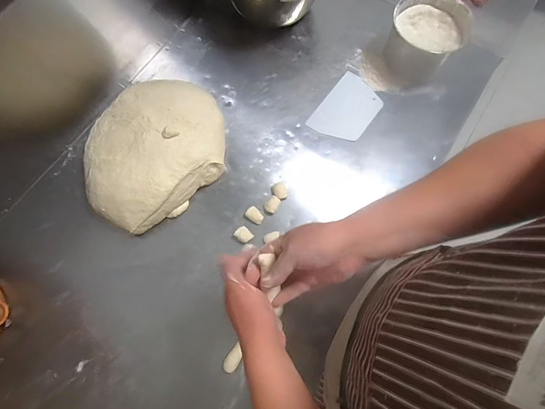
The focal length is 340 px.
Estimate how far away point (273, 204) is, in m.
0.72
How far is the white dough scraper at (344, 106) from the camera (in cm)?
81.9
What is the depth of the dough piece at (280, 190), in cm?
74.0
